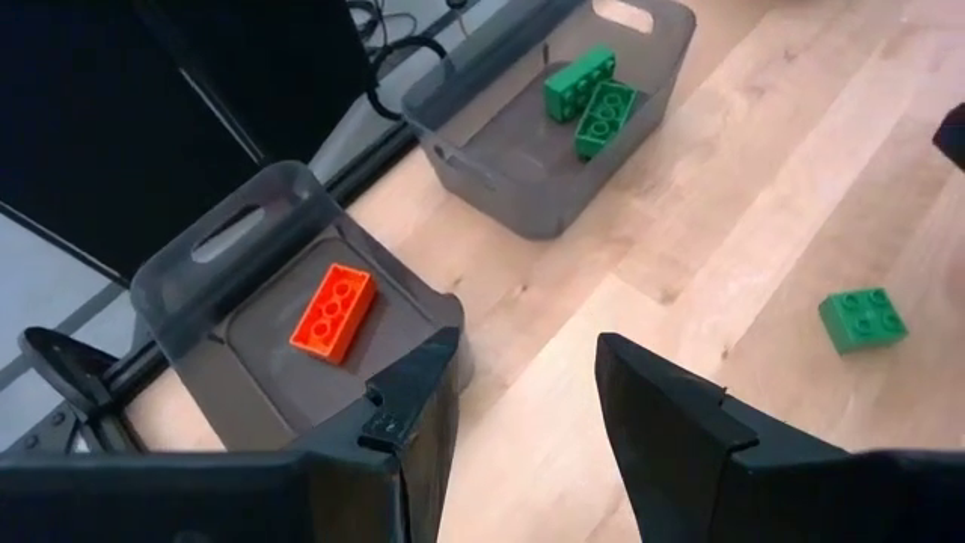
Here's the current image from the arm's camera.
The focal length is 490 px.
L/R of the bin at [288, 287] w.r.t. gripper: left
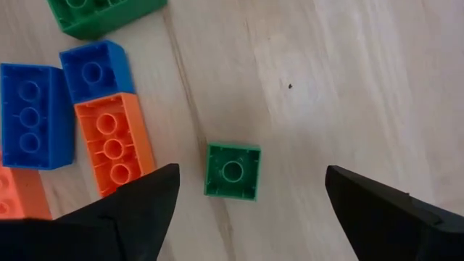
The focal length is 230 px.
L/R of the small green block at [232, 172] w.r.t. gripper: left
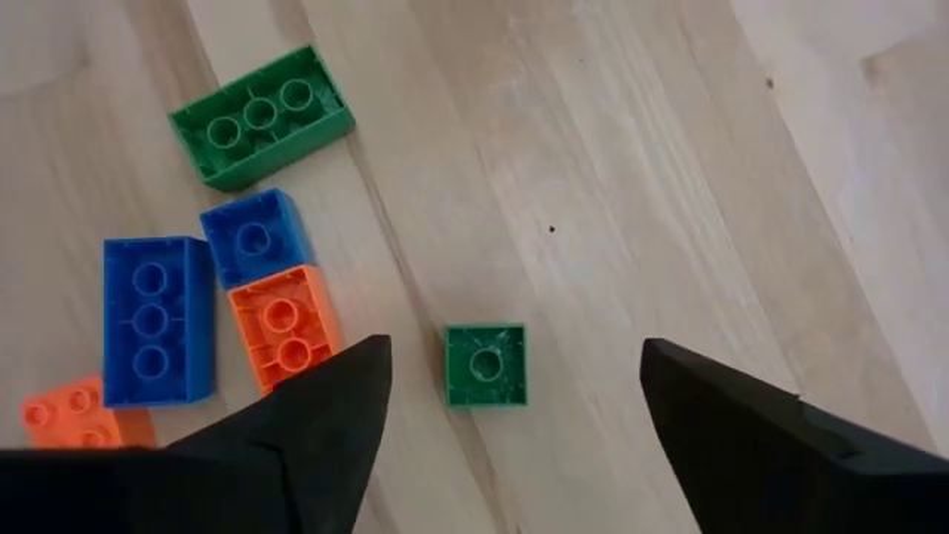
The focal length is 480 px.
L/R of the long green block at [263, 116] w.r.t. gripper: left
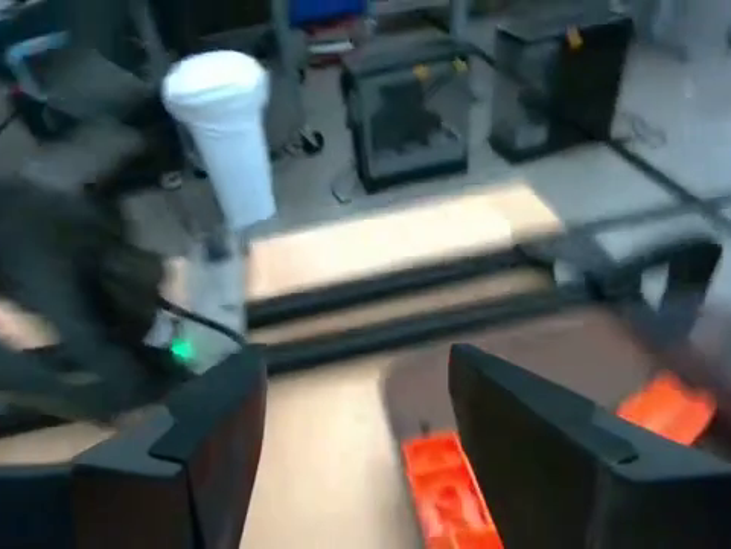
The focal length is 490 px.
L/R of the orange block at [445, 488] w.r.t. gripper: right
